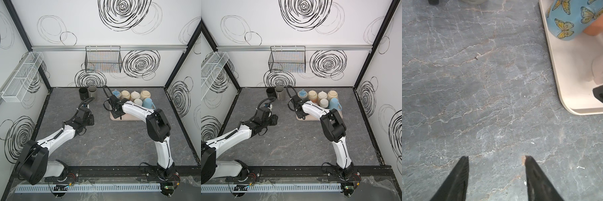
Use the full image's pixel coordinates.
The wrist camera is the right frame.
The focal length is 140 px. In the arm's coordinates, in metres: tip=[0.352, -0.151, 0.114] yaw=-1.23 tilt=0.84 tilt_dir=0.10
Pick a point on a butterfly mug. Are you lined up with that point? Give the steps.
Butterfly mug: pixel (575, 2)
Spot straight below the gripper: (476, 150)
Gap right in the picture ≈ 0.146 m
Gap up in the picture ≈ 0.215 m
Picture right, in the arm's axes = (cos(yaw), sin(yaw)) = (cos(-1.23), sin(-1.23)) = (0.334, -0.942)
Picture up, in the arm's axes = (-sin(yaw), cos(yaw)) = (0.942, 0.334)
Move = gap right × picture right + gap up × picture up = 0.146 × (0.334, -0.942) + 0.215 × (0.942, 0.334) = (0.251, -0.066) m
Goal = tip + move = (0.352, -0.151) + (0.251, -0.066) = (0.603, -0.217) m
Length of the move = √(0.251² + (-0.066)²) = 0.260 m
Lined up (within 0.02 m)? 0.260 ≥ 0.02, so no
